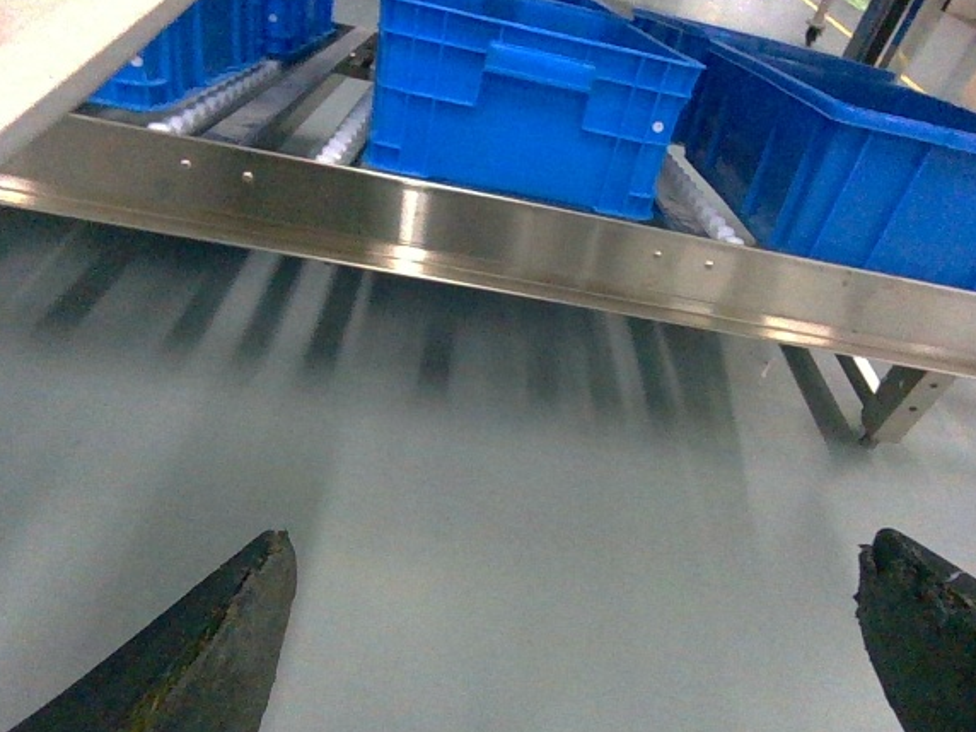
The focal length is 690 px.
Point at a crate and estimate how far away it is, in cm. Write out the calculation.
Position in the image: (514, 92)
Edges: (380, 66), (673, 124)
Size in pixels = sqrt((673 - 380)^2 + (124 - 66)^2) = 299 px
Actual size ≈ 29.7 cm
Distance from the camera = focal length * actual size / size in pixels = 690 * 29.7 / 299 = 68.5 cm
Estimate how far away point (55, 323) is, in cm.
98.0
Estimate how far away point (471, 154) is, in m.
0.71
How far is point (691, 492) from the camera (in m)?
0.96
